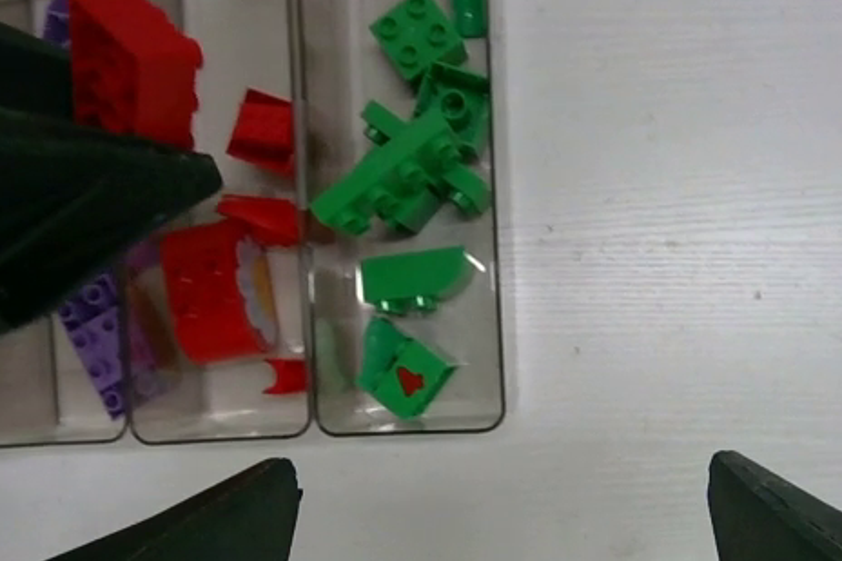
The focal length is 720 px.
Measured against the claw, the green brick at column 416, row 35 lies left.
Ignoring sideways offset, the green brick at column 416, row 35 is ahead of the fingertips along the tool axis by 24.3 centimeters.
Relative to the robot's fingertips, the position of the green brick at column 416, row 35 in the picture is higher.
